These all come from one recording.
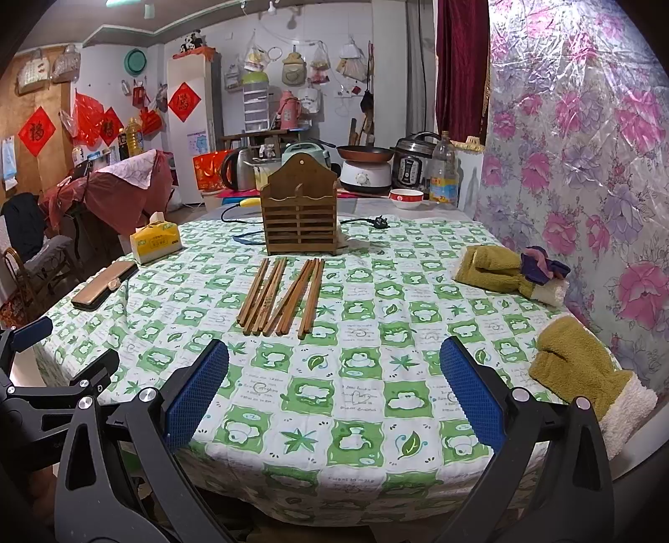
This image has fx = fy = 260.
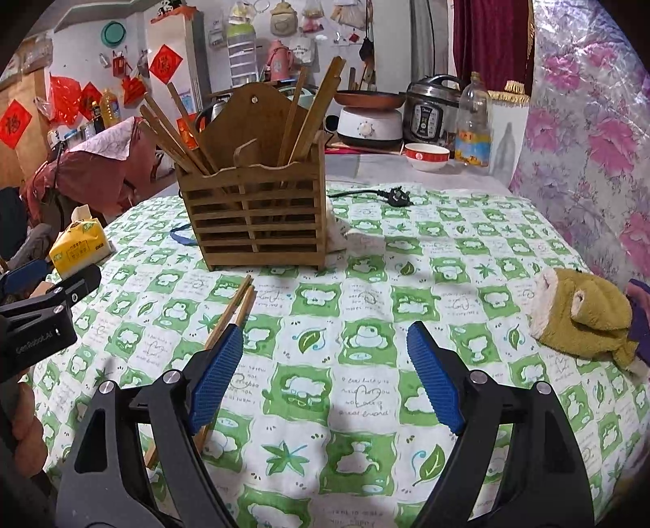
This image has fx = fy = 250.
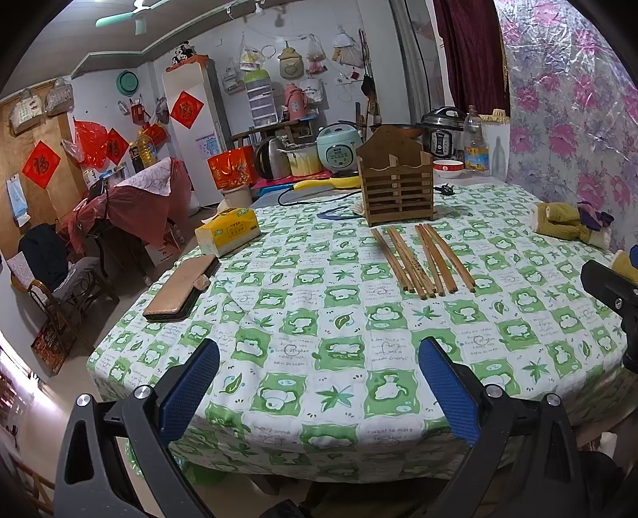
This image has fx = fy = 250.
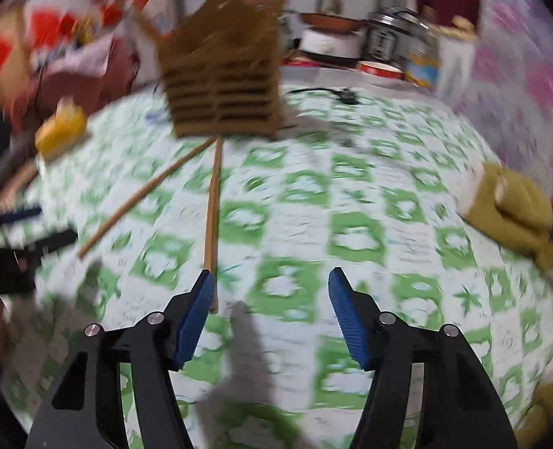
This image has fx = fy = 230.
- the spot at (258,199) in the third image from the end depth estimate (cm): 22.2
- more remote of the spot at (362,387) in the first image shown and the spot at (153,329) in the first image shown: spot at (153,329) in the first image shown
